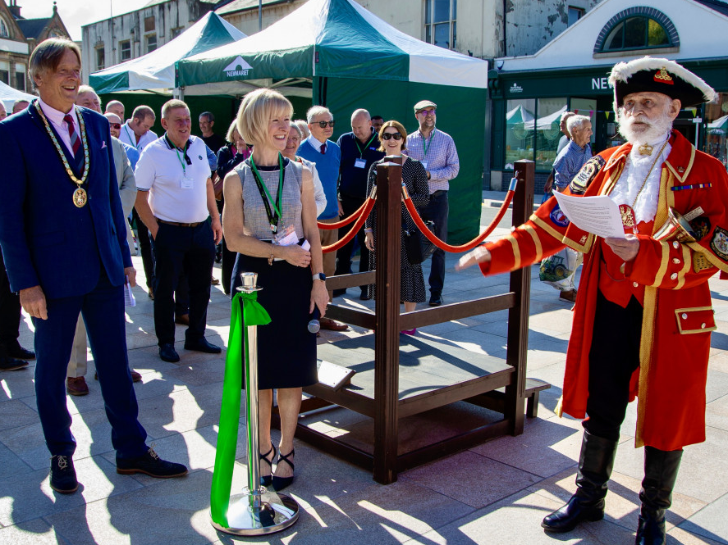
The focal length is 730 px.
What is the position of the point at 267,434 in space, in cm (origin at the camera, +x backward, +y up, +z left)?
(-350, -78, 46)

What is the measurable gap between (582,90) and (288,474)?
1909 centimetres

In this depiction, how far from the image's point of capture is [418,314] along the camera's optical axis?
11.8 feet

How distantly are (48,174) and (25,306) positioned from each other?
59 centimetres

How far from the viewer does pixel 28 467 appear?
3.60 meters

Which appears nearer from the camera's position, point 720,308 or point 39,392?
point 39,392

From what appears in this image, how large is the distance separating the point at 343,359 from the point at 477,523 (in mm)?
1455

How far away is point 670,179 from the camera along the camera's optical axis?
9.30 ft

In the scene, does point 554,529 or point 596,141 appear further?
point 596,141

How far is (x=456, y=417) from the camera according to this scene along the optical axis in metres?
4.43

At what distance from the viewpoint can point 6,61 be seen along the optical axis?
205ft

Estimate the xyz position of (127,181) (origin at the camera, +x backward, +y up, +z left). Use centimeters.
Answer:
(-505, 63, 164)

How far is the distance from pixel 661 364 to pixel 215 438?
2365 mm

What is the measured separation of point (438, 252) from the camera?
7286mm

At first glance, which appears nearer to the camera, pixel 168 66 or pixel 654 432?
pixel 654 432

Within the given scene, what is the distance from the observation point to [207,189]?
5696mm

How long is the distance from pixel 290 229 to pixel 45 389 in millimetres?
1357

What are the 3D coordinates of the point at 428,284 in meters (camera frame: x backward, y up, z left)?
(-8.74, -0.15, -0.76)

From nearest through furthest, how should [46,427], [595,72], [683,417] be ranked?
[683,417] < [46,427] < [595,72]

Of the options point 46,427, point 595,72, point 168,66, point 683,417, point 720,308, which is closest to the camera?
point 683,417

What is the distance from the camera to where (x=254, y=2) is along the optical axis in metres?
27.3

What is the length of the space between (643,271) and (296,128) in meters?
3.72

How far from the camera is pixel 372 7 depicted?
79.7 feet
